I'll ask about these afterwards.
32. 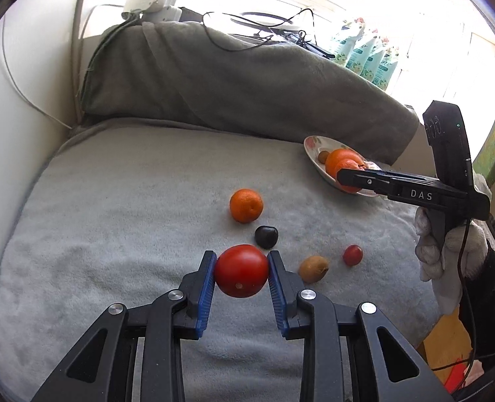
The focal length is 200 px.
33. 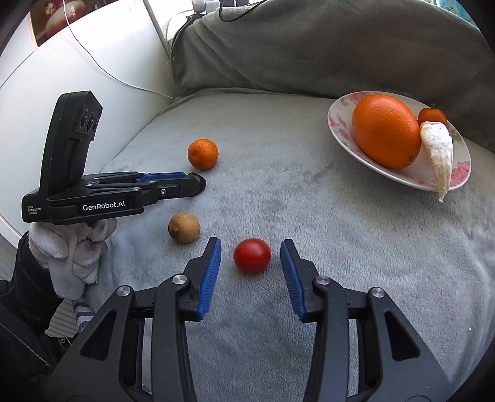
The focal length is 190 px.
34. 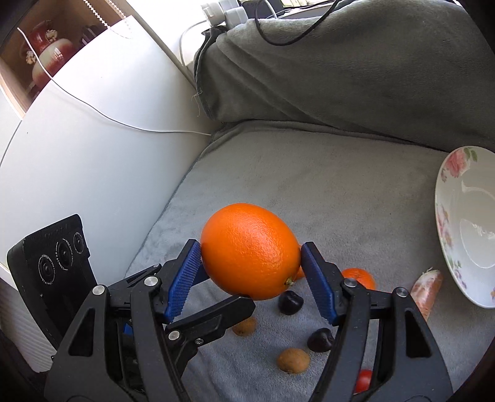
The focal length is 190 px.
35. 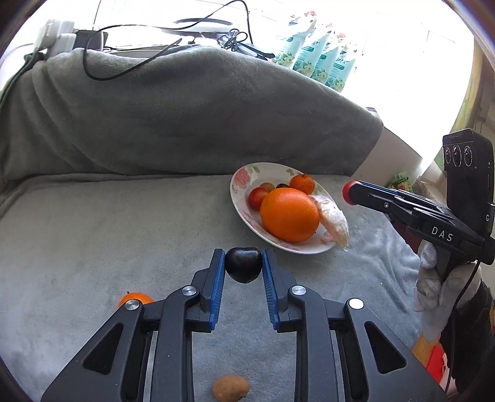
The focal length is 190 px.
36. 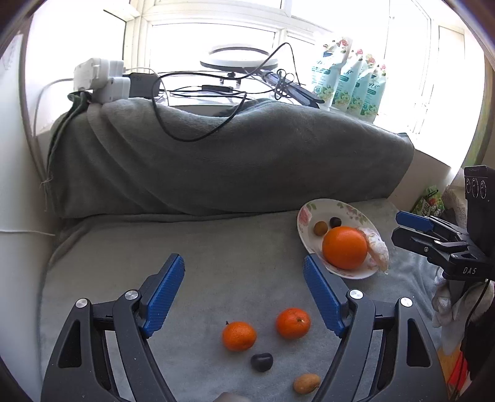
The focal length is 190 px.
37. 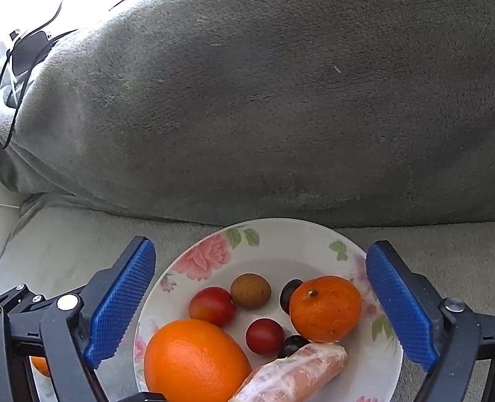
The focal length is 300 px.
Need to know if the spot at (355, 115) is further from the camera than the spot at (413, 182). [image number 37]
No.

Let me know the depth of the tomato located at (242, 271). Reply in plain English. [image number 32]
Depth: 3.8 inches.

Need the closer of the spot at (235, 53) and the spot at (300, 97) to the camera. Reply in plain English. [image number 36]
The spot at (300, 97), by the look of it.

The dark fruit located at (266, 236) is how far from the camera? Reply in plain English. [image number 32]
7.9 inches.

